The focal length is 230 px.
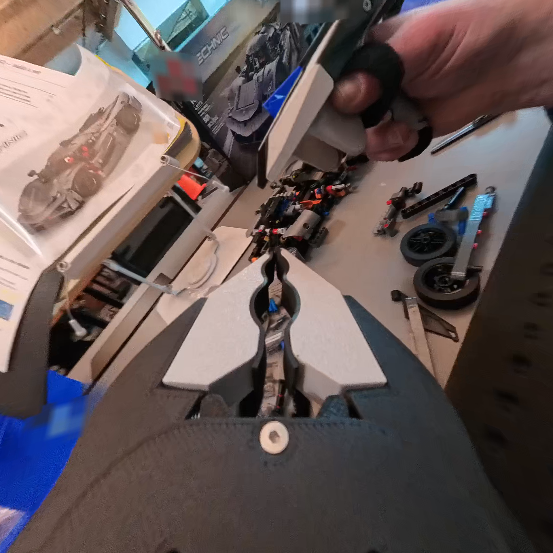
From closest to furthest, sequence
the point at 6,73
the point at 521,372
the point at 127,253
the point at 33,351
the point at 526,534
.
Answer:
the point at 526,534 < the point at 521,372 < the point at 33,351 < the point at 6,73 < the point at 127,253

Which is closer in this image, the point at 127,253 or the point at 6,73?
the point at 6,73

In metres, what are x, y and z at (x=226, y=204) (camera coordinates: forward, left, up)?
(0.598, 0.129, 0.187)

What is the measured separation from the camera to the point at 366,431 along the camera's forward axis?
0.164 ft

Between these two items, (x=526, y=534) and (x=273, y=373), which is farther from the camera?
(x=273, y=373)

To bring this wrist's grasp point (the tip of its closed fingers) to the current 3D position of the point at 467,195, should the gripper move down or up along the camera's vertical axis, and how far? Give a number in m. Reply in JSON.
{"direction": "up", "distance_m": 0.063}

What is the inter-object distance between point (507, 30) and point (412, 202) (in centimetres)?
14.0

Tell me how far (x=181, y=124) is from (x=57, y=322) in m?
1.86

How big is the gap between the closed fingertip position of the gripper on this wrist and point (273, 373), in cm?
14.6

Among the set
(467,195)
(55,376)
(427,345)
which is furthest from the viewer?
(55,376)

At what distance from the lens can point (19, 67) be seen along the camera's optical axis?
0.37 meters

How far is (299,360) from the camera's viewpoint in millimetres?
70

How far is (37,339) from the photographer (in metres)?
0.31

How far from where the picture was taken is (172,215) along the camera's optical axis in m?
1.34

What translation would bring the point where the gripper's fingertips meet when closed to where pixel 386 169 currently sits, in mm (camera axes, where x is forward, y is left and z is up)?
(164, -150, 130)

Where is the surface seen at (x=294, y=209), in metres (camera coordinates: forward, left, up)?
(0.303, -0.023, 0.088)

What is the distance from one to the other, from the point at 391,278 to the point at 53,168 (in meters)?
0.44

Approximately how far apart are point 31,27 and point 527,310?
7.55 m

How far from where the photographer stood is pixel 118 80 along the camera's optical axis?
1.079 ft

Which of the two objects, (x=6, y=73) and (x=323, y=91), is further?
(x=6, y=73)

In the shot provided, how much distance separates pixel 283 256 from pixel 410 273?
154 millimetres

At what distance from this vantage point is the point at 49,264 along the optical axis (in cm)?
29.0

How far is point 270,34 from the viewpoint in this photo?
1.741ft

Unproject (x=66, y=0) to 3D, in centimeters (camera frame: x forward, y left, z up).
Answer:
(432.6, 391.7, 515.2)

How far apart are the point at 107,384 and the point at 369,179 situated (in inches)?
22.34

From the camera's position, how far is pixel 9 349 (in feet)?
1.01

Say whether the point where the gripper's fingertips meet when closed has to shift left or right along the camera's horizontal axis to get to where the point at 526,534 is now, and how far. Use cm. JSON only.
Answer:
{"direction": "right", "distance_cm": 10.8}
